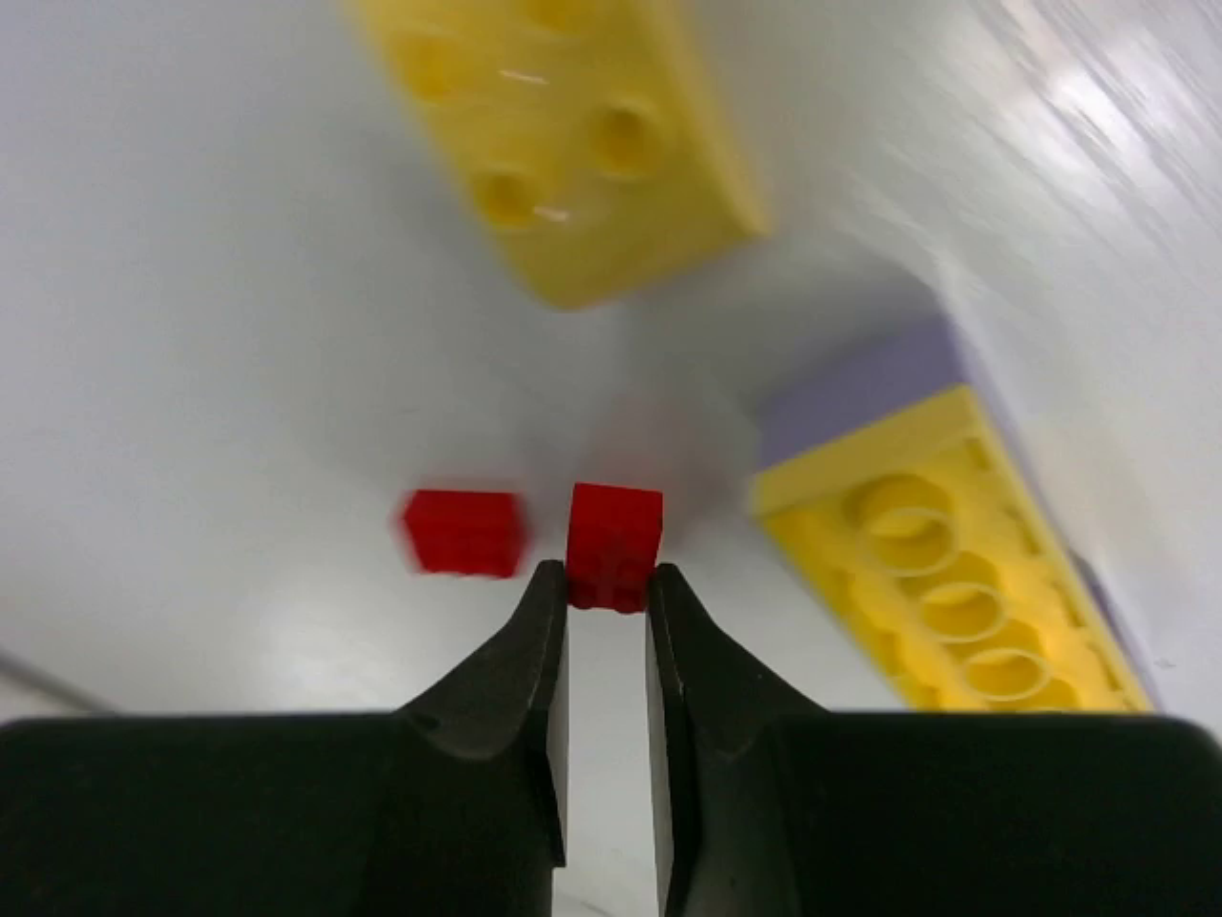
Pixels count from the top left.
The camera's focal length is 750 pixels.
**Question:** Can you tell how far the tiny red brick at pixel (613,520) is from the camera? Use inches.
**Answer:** 5.0 inches.

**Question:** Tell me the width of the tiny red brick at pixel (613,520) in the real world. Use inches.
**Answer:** 0.6 inches.

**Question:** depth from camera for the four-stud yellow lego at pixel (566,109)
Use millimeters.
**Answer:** 85 millimeters.

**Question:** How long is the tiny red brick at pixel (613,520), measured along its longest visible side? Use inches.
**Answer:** 0.9 inches.

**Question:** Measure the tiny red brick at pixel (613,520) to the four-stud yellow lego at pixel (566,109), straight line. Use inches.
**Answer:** 2.6 inches.

